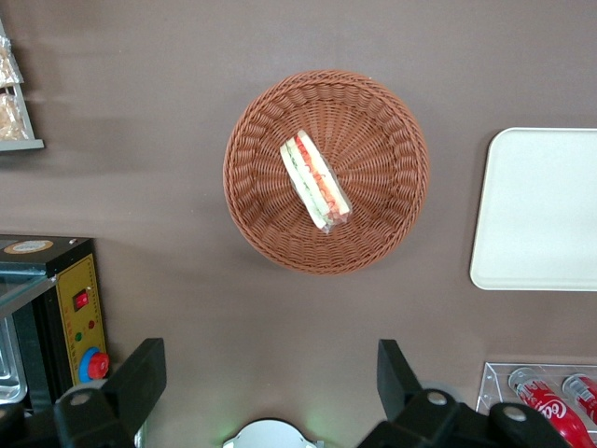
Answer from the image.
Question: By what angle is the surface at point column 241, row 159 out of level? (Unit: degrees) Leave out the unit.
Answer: 60

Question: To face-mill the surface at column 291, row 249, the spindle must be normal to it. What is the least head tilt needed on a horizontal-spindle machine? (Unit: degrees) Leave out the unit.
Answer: 35

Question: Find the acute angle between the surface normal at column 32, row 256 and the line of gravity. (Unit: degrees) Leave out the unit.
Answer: 89

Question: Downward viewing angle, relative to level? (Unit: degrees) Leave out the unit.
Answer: 74

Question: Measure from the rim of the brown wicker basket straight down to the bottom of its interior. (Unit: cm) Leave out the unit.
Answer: 4.4

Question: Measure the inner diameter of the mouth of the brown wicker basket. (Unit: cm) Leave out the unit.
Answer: 27.4

